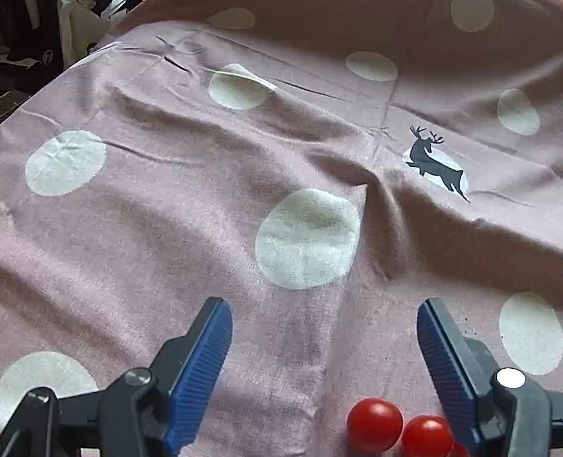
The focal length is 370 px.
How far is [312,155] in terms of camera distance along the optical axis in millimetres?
281

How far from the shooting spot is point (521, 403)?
6.0 centimetres

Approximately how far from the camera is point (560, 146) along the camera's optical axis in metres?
0.358

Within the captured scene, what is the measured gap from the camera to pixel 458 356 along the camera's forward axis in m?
0.082

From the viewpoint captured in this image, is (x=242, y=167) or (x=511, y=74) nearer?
(x=242, y=167)

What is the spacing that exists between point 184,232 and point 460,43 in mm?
429

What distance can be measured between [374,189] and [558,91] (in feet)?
1.243

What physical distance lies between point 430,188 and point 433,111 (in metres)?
0.168

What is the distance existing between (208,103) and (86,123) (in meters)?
0.112

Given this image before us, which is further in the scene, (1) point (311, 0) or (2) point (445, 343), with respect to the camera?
(1) point (311, 0)

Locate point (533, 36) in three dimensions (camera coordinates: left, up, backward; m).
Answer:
(-0.348, 0.273, -0.378)

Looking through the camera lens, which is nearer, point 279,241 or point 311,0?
point 279,241

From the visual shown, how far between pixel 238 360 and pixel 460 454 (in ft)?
0.446

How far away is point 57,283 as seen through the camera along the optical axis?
0.188 m

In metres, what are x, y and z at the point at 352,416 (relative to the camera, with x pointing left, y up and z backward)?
(-0.032, -0.092, -0.161)

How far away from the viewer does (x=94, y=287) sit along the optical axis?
0.194 m

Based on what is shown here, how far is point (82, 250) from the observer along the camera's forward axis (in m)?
0.208

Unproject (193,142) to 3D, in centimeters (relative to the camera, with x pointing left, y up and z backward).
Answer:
(6.9, 6.5, -27.5)

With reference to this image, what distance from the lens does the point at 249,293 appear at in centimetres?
20.0

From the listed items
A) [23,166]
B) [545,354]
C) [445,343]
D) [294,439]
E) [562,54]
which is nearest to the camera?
[445,343]

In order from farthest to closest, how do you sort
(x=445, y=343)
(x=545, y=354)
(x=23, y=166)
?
(x=23, y=166) > (x=545, y=354) > (x=445, y=343)

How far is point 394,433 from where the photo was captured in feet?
0.502

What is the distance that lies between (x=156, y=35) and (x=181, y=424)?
42.8 cm
